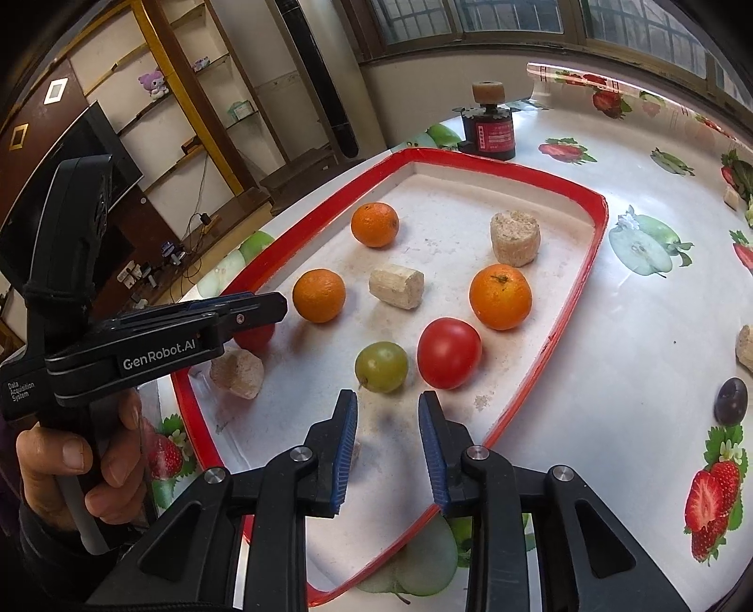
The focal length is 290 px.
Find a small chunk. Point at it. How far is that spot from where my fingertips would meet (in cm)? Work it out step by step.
Where the fingertips would meet: at (386, 404), depth ≈ 12.9 cm
Small chunk: at (398, 285), depth ≈ 16.3 cm
Forward = object depth - fingertip depth = 16.3 - 12.9 = 3.4 cm
Right of the fingertips ≈ 0.7 cm
Down from the fingertips ≈ -5.8 cm
Straight-line distance = sqrt(forward^2 + right^2 + down^2) = sqrt(3.4^2 + 0.7^2 + (-5.8)^2) = 6.8 cm
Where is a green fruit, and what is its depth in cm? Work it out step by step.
Position in the image: (382, 362)
Edge pixels: (355, 367), (407, 367)
Size in pixels = 407 - 355 = 52 px
True size ≈ 2.6 cm
Depth = focal length * true size / size in pixels = 290 * 2.6 / 52 = 14.5 cm
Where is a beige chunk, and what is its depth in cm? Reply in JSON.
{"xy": [516, 234], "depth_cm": 15.4}
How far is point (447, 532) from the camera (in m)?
0.104
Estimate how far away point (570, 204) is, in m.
0.179
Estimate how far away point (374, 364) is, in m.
0.137
